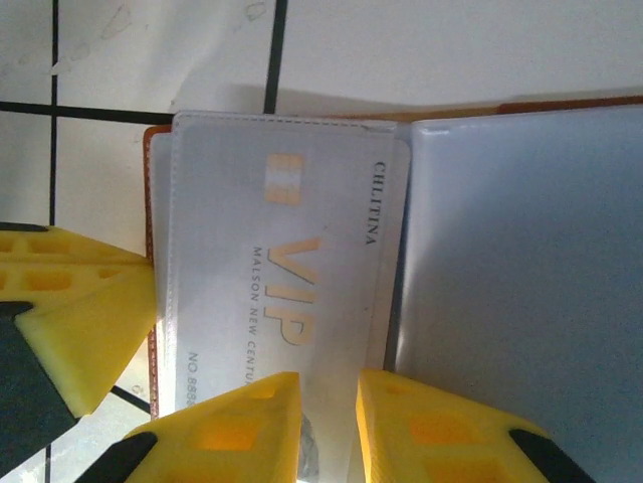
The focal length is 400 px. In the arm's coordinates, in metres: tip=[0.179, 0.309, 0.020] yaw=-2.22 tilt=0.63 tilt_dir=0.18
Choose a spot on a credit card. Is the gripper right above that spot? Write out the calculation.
Credit card: at (281, 262)
Spot straight below the gripper: (333, 390)
Offset right in the image ≈ -0.010 m
Offset up in the image ≈ 0.030 m
Image right, in the arm's axes = (cos(yaw), sin(yaw)) = (cos(-2.22), sin(-2.22)) = (-0.605, -0.797)
Image up, in the arm's axes = (-sin(yaw), cos(yaw)) = (0.797, -0.605)
Move = offset right × image right + offset up × image up = -0.010 × (-0.605, -0.797) + 0.030 × (0.797, -0.605) = (0.030, -0.010) m
New position = tip + move = (0.179, 0.309) + (0.030, -0.010) = (0.209, 0.299) m
Distance to move = √(0.030² + (-0.010)²) = 0.032 m
Lined up (within 0.02 m)? 0.032 ≥ 0.02, so no
